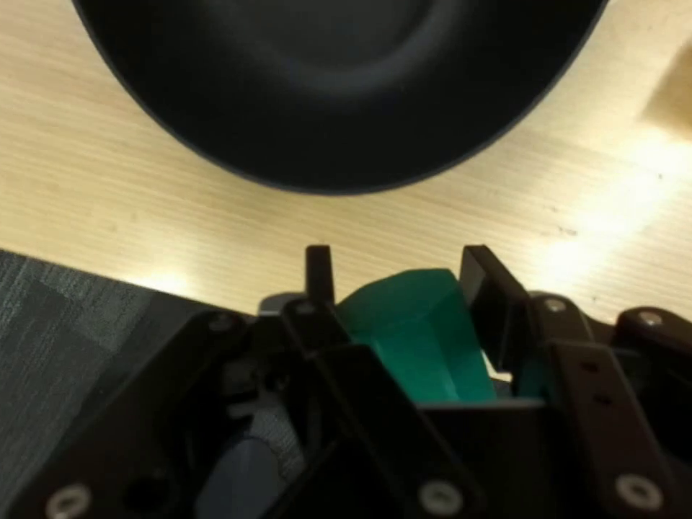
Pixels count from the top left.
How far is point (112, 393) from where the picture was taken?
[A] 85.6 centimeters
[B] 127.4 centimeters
B
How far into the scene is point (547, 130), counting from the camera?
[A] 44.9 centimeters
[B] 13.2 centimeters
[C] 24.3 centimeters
C
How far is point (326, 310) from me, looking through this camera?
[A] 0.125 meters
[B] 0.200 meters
A
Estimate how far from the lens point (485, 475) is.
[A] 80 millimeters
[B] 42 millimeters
A
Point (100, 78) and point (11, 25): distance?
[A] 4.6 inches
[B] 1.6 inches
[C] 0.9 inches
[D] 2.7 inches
B
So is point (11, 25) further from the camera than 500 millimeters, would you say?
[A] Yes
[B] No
B
